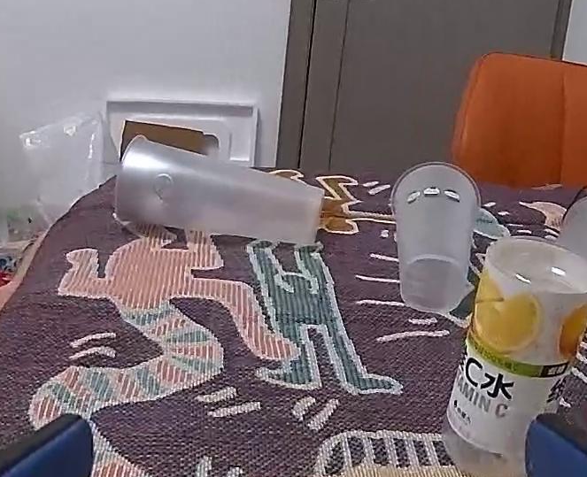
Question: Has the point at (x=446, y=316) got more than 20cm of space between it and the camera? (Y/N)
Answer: Y.

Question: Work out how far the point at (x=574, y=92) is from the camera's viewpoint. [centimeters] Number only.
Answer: 108.3

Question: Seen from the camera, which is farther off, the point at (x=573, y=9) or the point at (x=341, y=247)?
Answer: point at (x=573, y=9)

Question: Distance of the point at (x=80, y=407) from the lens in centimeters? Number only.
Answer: 37.1

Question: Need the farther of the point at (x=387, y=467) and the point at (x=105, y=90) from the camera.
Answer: point at (x=105, y=90)

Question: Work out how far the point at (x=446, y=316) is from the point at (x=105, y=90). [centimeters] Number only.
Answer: 161.6

